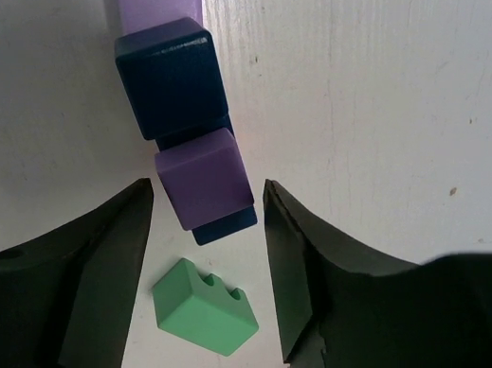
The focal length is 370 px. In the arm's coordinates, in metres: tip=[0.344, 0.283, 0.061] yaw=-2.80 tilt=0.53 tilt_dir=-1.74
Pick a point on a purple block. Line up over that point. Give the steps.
Purple block: pixel (202, 173)
Going straight down, the gripper lands at: (207, 187)
Offset right in the picture ≈ -0.005 m
Offset up in the picture ≈ 0.013 m
Picture right, in the arm's axes = (cos(yaw), sin(yaw)) = (cos(-2.80), sin(-2.80)) = (-0.942, -0.335)
Picture up, in the arm's axes = (-sin(yaw), cos(yaw)) = (0.335, -0.942)
Move = offset right × picture right + offset up × picture up = -0.005 × (-0.942, -0.335) + 0.013 × (0.335, -0.942) = (0.009, -0.011) m
Goal = tip + move = (0.344, 0.283) + (0.009, -0.011) = (0.353, 0.272) m
Distance to move = √(0.009² + (-0.011)²) = 0.014 m
Lined up before the move (within 0.02 m)? 0.014 < 0.02, so yes
